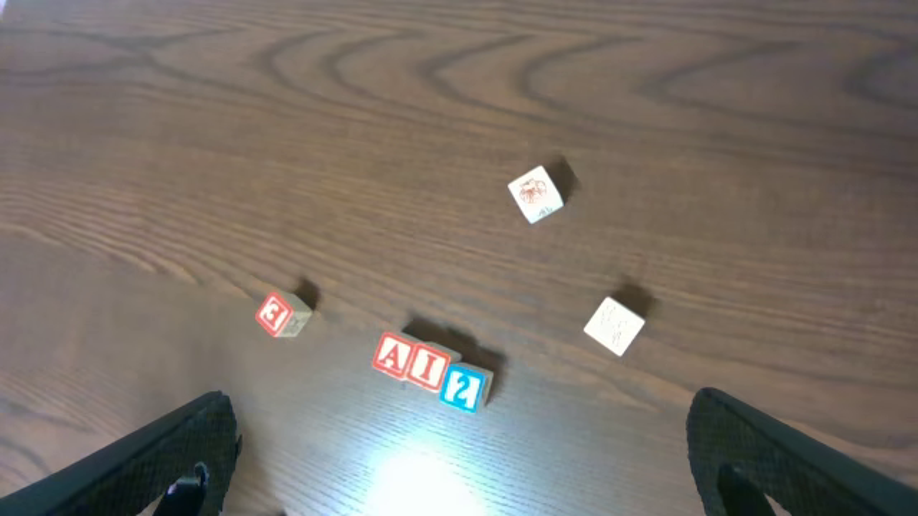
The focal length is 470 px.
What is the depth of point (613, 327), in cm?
32.0
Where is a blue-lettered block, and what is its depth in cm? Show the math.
Position in the image: (466, 384)
Edge pixels: (459, 409), (473, 365)
Span in pixels = sqrt((473 - 459)**2 + (409 - 365)**2) = 46 px
Actual span ~ 3.4 cm
Distance = focal length * actual span / span in pixels = 470 * 3.4 / 46 = 34.7 cm
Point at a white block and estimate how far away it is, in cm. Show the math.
Position in the image: (613, 327)
Edge pixels: (596, 313), (632, 338)
Span in pixels = sqrt((632 - 596)**2 + (338 - 313)**2) = 44 px
Actual span ~ 2.9 cm
Distance = focal length * actual span / span in pixels = 470 * 2.9 / 44 = 31.0 cm
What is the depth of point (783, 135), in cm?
33.2
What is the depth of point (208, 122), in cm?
51.2
